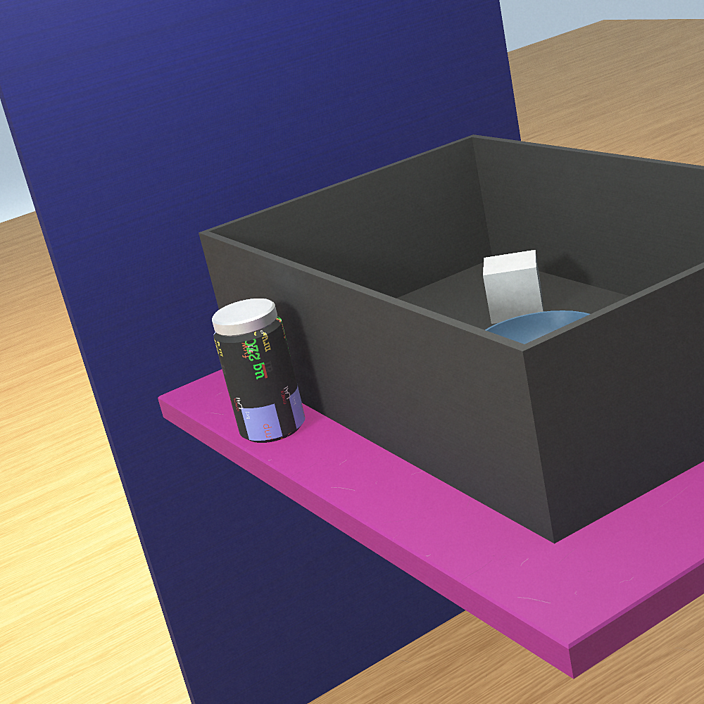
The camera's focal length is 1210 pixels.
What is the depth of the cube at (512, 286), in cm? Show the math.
True span ≈ 6.2 cm
Edge pixels: (486, 291), (540, 282)
Span in the image = sqrt((540 - 486)^2 + (291 - 282)^2) = 55 px
Depth = focal length * true span / span in the image = 1210 * 6.2 / 55 = 136.4 cm
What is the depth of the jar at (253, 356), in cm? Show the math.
True span ≈ 14.7 cm
Edge pixels: (240, 301), (275, 441)
Span in the image = sqrt((275 - 240)^2 + (441 - 301)^2) = 144 px
Depth = focal length * true span / span in the image = 1210 * 14.7 / 144 = 123.5 cm
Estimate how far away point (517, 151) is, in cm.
148.5
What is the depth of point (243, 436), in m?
1.255
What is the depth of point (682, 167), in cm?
125.3
